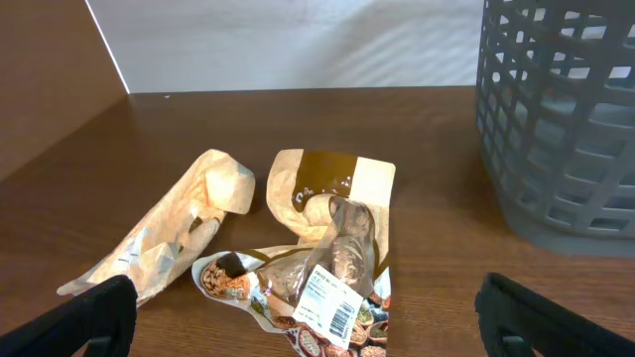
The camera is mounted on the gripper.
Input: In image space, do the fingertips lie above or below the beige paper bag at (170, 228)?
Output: below
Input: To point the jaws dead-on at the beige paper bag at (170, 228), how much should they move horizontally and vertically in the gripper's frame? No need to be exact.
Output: left by 14cm and down by 10cm
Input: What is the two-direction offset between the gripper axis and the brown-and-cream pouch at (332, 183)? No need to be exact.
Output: right by 1cm and down by 7cm
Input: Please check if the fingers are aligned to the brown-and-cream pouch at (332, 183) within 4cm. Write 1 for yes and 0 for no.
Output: 0
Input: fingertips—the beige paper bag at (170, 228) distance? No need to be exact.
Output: ~25cm
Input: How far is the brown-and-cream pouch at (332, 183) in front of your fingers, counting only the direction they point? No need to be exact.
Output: ~22cm
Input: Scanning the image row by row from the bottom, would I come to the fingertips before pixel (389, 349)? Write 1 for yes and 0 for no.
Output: 0
